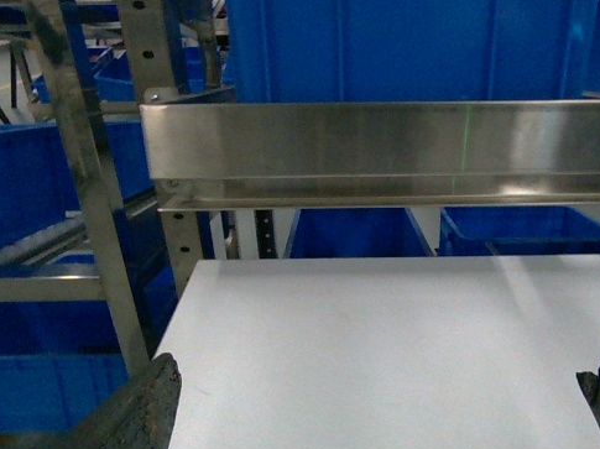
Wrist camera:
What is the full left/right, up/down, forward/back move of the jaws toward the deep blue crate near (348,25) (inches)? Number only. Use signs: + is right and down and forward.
(-0.2, -1.0, +15.7)
